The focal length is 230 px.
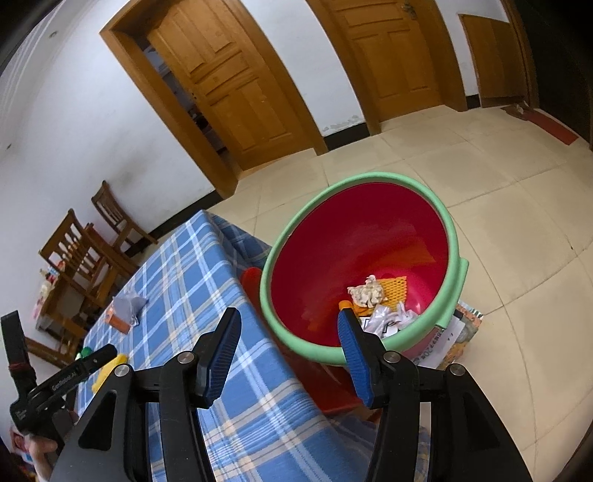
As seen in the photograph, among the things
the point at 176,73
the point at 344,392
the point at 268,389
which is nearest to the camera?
the point at 268,389

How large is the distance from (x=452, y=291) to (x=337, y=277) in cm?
26.6

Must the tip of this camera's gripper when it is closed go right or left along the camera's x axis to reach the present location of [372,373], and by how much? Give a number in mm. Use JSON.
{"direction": "right", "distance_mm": 27}

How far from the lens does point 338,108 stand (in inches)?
54.11

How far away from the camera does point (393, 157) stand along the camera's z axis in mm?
1217

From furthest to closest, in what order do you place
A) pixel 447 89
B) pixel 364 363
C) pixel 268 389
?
1. pixel 447 89
2. pixel 268 389
3. pixel 364 363

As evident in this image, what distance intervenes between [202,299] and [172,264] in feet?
0.522

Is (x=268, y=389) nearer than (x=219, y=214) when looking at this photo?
Yes

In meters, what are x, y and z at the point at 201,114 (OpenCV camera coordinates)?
(-0.905, -1.393, 1.857)

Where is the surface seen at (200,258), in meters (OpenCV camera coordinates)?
(-0.146, 0.008, 0.348)

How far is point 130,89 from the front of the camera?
1085 millimetres

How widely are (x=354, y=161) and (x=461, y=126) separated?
0.901m

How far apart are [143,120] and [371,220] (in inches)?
74.75

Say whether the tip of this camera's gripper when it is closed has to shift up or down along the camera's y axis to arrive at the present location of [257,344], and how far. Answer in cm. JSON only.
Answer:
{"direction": "down", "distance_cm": 4.6}

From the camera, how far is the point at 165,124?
4.481 feet

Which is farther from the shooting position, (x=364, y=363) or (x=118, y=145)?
(x=118, y=145)

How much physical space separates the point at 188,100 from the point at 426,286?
2430mm

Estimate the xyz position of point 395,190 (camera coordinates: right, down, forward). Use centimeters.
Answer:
(13.8, -8.4, 27.5)

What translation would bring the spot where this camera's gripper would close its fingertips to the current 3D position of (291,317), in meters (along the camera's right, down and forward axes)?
(-0.001, 0.052, 0.178)

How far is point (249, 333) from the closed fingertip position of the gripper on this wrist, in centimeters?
9.8

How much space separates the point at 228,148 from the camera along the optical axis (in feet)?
6.506

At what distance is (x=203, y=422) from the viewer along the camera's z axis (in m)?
0.162

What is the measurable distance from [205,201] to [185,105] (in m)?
1.073

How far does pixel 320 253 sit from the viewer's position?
38.3 cm

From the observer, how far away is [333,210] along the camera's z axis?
1.141 feet

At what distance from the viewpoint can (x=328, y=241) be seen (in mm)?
380
